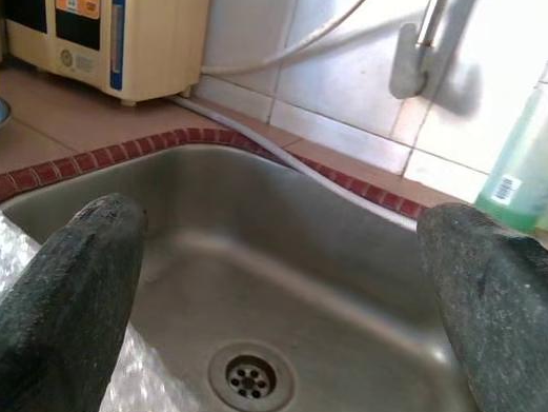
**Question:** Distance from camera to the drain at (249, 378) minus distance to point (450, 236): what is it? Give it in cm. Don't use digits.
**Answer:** Thirty-three centimetres.

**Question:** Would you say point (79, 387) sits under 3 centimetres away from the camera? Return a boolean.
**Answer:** False

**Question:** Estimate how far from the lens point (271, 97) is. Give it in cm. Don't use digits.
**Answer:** Fifty-six centimetres.

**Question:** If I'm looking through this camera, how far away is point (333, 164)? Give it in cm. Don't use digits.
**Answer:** Fifty centimetres.

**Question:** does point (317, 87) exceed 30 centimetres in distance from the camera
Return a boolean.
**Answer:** True

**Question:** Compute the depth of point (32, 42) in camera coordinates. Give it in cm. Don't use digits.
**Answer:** Forty-nine centimetres.

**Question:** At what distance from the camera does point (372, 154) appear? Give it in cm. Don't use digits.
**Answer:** Fifty-two centimetres.

